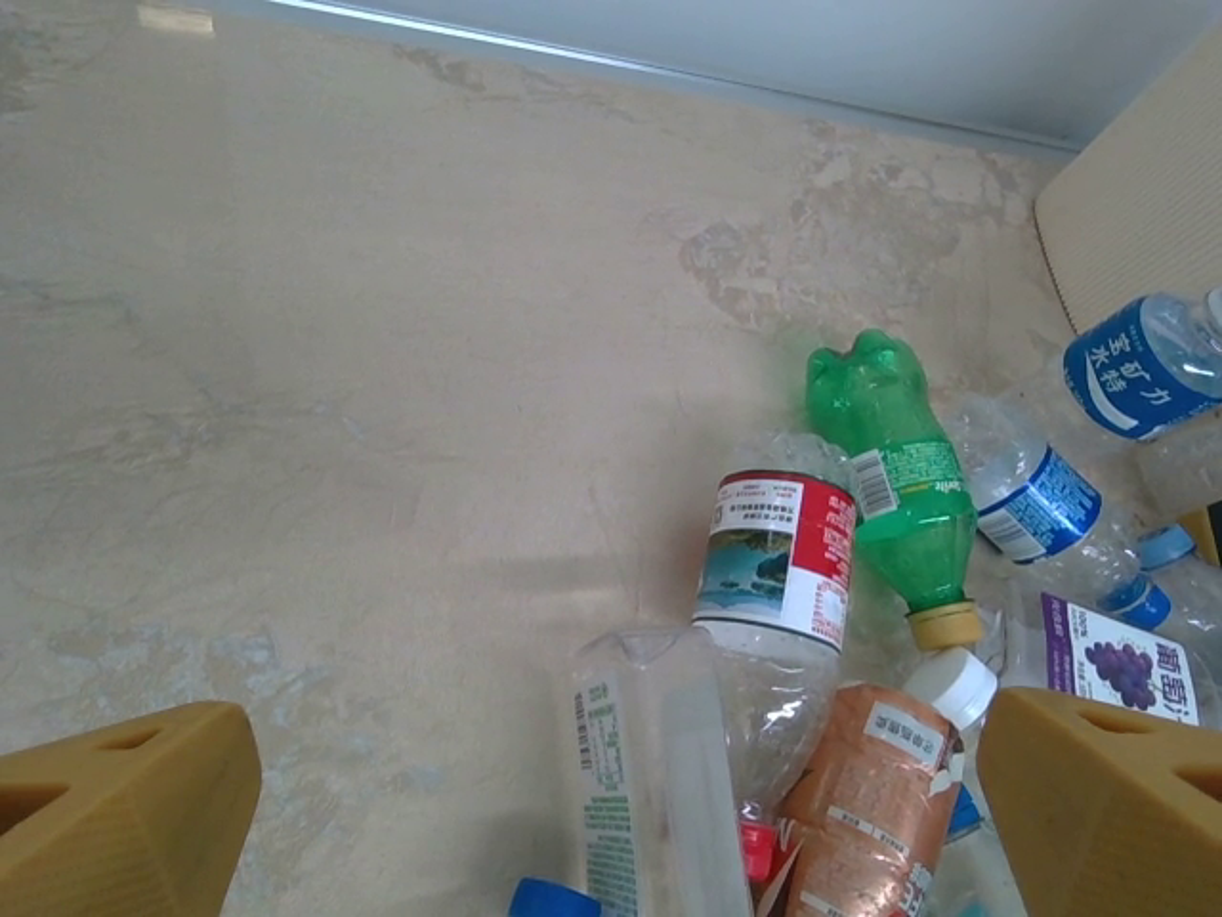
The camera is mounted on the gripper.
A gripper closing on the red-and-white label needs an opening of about 5.8 centimeters.
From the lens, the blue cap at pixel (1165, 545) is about 42.4 centimeters away.
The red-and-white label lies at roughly 29.5 centimeters from the camera.
